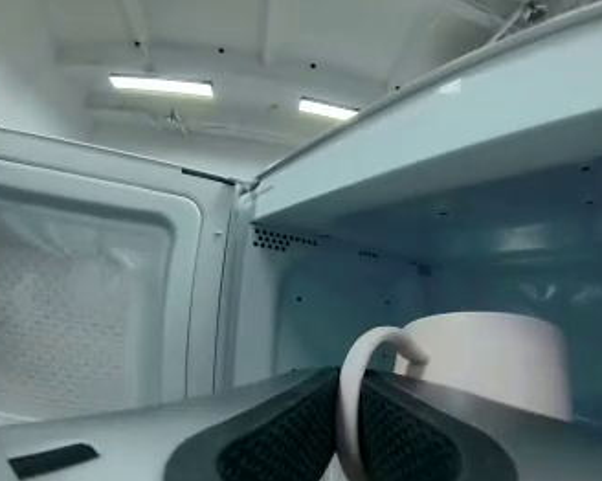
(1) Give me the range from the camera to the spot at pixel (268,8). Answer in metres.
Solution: Somewhere near 2.144 metres.
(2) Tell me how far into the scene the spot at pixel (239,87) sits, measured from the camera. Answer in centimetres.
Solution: 318.8 centimetres.
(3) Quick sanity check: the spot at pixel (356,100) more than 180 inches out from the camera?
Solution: No.
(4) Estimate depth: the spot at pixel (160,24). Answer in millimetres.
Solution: 2504 millimetres, roughly.
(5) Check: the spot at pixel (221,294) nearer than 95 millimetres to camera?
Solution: No.
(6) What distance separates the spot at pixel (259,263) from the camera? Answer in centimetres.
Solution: 21.3 centimetres or so.
